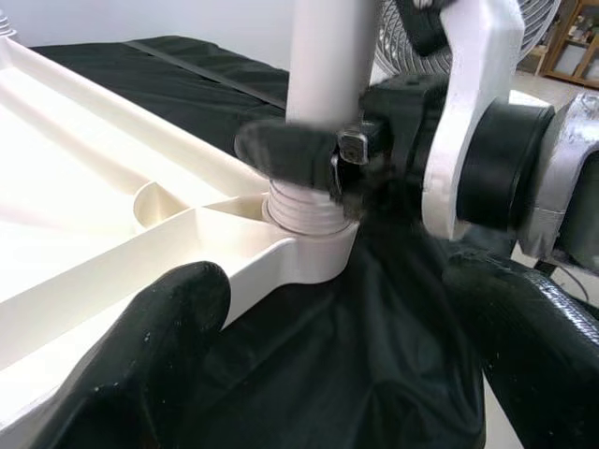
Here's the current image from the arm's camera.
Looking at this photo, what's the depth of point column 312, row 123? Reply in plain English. Measured from the camera, point column 312, row 123 is 15.6 cm away.
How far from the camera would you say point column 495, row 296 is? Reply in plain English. From the lens, point column 495, row 296 is about 7.8 cm away.
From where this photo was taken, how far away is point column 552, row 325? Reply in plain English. Point column 552, row 325 lies at roughly 6.6 cm from the camera.
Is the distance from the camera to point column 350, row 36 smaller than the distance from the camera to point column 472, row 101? No
